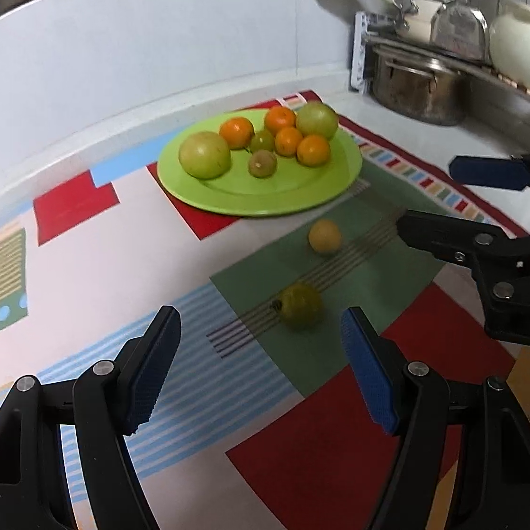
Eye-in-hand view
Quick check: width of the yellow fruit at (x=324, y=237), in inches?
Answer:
Approximately 1.0 in.
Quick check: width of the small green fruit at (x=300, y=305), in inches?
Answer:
Approximately 1.1 in.
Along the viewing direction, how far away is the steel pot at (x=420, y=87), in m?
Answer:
Approximately 0.371 m.
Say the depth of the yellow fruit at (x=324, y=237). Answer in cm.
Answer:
Approximately 21.0 cm.
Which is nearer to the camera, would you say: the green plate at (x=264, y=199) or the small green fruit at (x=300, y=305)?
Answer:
The small green fruit.
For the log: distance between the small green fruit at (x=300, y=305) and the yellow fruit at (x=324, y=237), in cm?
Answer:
Approximately 6.3 cm.
